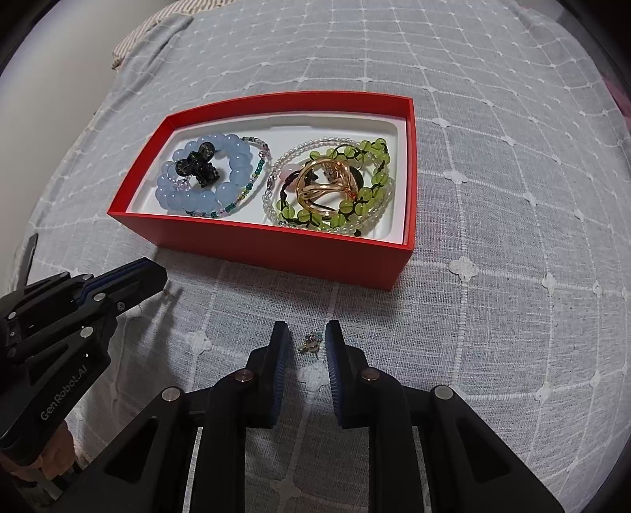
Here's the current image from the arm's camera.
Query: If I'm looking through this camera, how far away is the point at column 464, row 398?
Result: 94 mm.
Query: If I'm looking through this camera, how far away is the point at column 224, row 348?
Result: 128 mm.
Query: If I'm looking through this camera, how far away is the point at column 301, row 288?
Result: 133 mm.
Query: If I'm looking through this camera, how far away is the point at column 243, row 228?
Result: 93 mm.
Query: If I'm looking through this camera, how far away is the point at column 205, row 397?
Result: 64 mm.
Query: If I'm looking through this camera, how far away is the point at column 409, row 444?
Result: 49 mm.
